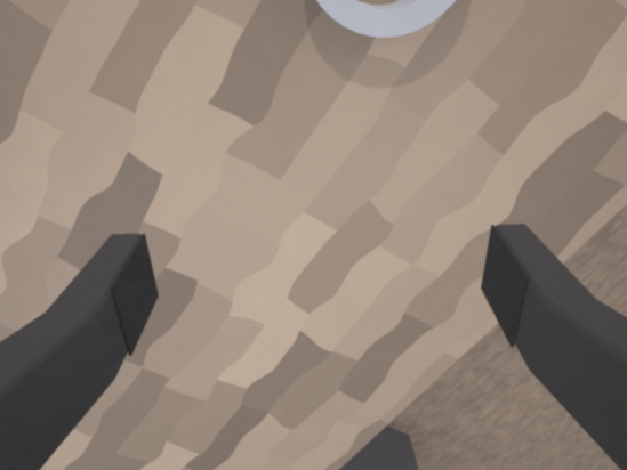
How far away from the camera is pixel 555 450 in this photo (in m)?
1.969

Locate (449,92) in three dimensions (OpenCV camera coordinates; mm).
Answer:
(100, -105, 353)

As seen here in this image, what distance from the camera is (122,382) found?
48.7cm

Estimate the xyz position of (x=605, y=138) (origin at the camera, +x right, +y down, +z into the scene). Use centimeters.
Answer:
(23.1, -7.6, 38.0)

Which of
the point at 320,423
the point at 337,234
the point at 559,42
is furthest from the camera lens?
the point at 320,423

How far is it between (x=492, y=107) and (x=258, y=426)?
40.0 cm

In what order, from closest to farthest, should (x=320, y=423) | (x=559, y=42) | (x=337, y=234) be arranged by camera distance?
(x=559, y=42), (x=337, y=234), (x=320, y=423)

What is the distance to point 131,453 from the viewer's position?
0.544 meters

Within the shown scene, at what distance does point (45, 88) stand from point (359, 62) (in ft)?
0.719

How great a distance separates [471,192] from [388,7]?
0.165 m

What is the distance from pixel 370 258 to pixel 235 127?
0.535 feet

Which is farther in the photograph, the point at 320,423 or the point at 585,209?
the point at 320,423

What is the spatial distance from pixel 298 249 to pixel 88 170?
6.96 inches

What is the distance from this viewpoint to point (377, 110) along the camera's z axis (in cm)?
35.6

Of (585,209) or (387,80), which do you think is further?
(585,209)

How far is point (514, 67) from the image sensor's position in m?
0.346

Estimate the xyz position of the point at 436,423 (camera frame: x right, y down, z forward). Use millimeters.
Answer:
(461, 706, 1835)

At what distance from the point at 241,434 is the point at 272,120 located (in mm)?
358

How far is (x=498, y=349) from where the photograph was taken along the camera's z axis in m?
1.651

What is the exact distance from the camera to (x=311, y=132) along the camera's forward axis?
362mm

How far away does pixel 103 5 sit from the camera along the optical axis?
30.8 centimetres

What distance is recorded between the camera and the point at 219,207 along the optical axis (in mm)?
391
